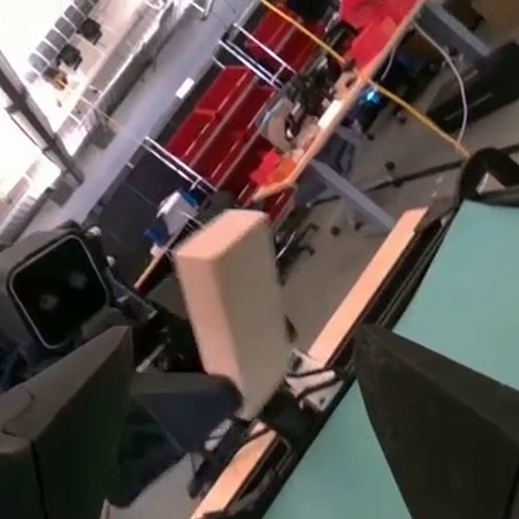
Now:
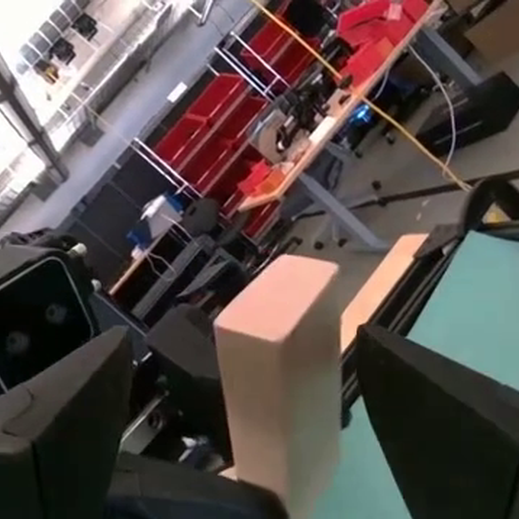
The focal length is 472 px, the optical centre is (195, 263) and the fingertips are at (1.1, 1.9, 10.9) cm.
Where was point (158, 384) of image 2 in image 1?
[161, 334]
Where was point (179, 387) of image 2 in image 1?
[178, 336]
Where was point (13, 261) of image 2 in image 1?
[41, 240]
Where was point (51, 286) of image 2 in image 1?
[72, 258]
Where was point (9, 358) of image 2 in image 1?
[43, 314]
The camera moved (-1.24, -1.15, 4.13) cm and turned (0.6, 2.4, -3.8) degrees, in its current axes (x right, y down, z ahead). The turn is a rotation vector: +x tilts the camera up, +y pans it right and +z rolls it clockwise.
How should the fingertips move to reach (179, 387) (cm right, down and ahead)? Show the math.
Same point in image 1: (178, 336)
Lens distortion: small
Without the rotation = (178, 336) rotated by (-0.6, -2.4, 3.8) degrees = (153, 339)
Disparity in y = 339 - 387 = -48 px
Pixels from centre = 339 - 263 = 76 px
Depth = (focal length × move down - pixels from centre × move ahead) / disparity = (472 × (-1.15) - 76 × 4.13) / (-48) = (-542.8 - 313.88) / (-48) = -856.68 / (-48) = 17.8 cm
Right of the camera = (x - centre x) × depth / focal length = (179 - 195) × 17.8 / 472 = -0.6 cm
Down from the camera = (y - centre y) × depth / focal length = (387 - 263) × 17.8 / 472 = 4.7 cm
Offset = (right, down, depth) - fingertips = (-0.6, 4.7, 17.8) - (1.1, 1.9, 10.9) = (-1.7, 2.8, 6.9) cm
Would closing now pinch that exact spot? no
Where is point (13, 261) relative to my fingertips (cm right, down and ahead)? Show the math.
Same point in image 1: (41, 240)
Lens distortion: small
Without the rotation = (41, 240) rotated by (-0.6, -2.4, 3.8) degrees = (21, 234)
Disparity in y = 234 - 261 = -27 px
Pixels from centre = 234 - 263 = -29 px
Depth = (focal length × move down - pixels from centre × move ahead) / disparity = (472 × (-1.15) - (-29) × 4.13) / (-27) = (-542.8 - (-119.77)) / (-27) = -423.03 / (-27) = 15.7 cm
Right of the camera = (x - centre x) × depth / focal length = (13 - 195) × 15.7 / 472 = -6.1 cm
Down from the camera = (y - centre y) × depth / focal length = (261 - 263) × 15.7 / 472 = -0.1 cm
Offset = (right, down, depth) - fingertips = (-6.1, -0.1, 15.7) - (1.1, 1.9, 10.9) = (-7.2, -2.0, 4.8) cm
Would closing now pinch that exact spot? no
